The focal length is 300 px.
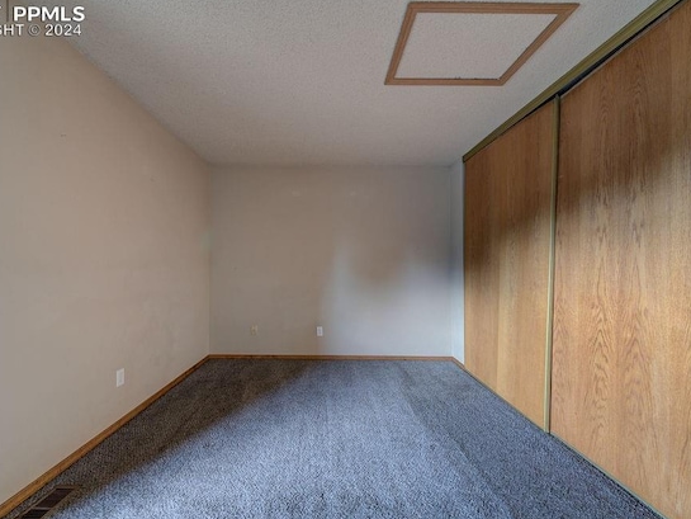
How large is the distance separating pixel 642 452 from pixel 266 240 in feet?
11.2

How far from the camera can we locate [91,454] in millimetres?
1692

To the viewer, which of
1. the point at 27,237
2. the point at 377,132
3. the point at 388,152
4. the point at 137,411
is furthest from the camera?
the point at 388,152

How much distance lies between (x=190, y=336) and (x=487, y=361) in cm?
303

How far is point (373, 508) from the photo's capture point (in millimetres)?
1427

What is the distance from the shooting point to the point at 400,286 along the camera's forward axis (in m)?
3.66

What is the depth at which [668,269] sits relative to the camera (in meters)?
1.38

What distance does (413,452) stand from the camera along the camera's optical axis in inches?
73.0

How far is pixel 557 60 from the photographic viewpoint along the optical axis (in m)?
1.81

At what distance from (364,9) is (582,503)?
2.60 meters

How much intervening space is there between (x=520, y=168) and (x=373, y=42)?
1.54 m

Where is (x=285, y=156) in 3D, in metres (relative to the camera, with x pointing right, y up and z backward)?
(-0.68, 1.15, -3.30)

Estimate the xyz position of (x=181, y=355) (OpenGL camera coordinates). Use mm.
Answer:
(-1666, -976, -2923)

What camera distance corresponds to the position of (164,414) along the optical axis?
2202 mm

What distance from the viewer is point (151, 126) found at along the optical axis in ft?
7.85

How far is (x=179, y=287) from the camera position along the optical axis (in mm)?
2891

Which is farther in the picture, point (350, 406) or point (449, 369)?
point (449, 369)

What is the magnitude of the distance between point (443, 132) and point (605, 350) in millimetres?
2048

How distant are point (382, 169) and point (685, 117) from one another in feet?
8.57

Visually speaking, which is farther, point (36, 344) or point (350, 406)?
point (350, 406)

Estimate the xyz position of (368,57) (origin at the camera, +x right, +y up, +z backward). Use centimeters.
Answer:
(12, 116, -172)

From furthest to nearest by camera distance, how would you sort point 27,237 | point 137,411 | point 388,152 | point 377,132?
point 388,152
point 377,132
point 137,411
point 27,237

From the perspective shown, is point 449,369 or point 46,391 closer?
point 46,391
